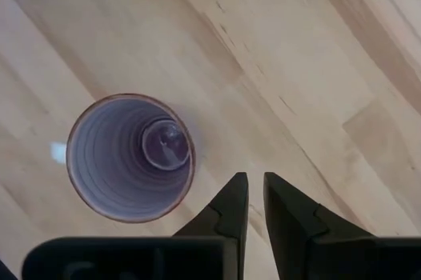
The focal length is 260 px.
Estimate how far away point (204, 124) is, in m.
0.270
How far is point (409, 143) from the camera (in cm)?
27.3
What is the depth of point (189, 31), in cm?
26.4
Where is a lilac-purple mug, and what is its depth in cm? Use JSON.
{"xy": [130, 155], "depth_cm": 24.1}
